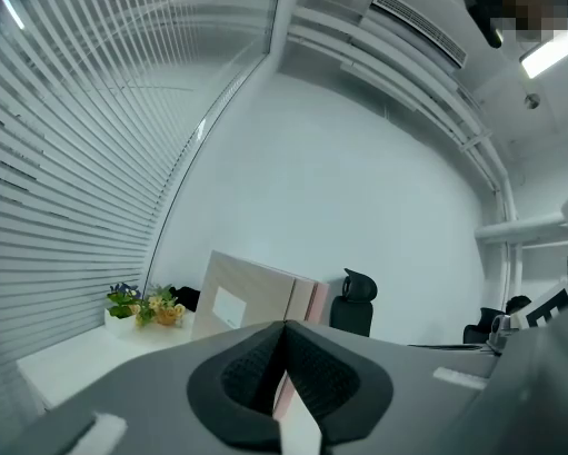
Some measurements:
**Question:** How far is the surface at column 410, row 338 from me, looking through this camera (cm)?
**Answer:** approximately 99 centimeters

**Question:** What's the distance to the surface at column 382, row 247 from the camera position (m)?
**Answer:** approximately 1.08 meters

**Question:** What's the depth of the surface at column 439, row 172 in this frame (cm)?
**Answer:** approximately 142 centimeters

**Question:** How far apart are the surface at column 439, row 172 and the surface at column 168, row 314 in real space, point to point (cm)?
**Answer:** approximately 250 centimeters

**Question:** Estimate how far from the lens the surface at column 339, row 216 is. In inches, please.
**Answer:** approximately 42 inches

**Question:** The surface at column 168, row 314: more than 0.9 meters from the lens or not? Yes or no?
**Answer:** no

